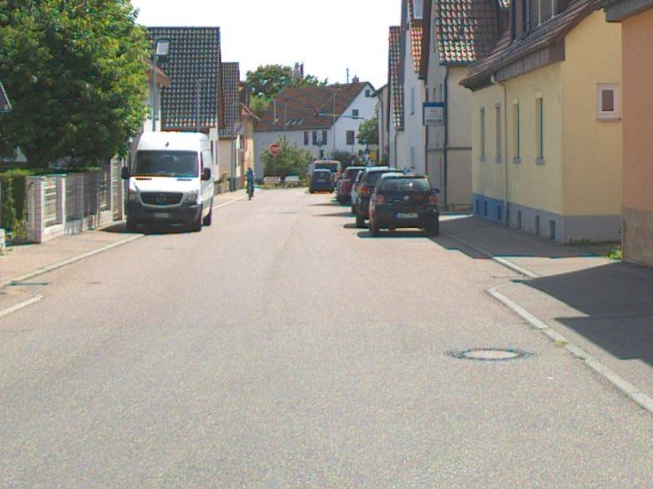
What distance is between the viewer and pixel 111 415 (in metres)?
9.21

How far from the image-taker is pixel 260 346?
493 inches

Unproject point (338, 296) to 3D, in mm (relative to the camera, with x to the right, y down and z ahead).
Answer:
(151, 603, 17440)

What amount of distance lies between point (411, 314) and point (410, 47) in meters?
56.9

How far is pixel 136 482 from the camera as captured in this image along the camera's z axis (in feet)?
23.6

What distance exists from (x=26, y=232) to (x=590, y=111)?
13125mm

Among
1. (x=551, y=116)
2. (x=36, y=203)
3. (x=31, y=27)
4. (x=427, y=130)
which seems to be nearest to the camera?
(x=551, y=116)

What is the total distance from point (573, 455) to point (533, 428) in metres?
0.87

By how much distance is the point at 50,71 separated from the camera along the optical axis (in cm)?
3648

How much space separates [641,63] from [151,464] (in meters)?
14.9

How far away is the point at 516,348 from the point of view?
12.3 metres

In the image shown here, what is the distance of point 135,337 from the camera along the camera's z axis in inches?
534

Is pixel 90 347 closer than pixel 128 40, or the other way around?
pixel 90 347

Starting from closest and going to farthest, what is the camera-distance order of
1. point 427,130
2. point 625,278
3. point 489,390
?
point 489,390 → point 625,278 → point 427,130

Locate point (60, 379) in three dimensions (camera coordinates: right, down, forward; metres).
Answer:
(-1.94, 0.94, 10.84)

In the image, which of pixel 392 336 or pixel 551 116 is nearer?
pixel 392 336

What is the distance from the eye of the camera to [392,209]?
111 feet

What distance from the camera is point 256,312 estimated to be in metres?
15.6

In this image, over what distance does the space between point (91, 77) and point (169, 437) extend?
103ft

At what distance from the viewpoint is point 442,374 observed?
35.4ft

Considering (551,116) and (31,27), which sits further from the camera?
(31,27)

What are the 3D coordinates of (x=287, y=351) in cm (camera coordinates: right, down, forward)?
(-32, 85, 1215)

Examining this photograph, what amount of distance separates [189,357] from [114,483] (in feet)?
15.0
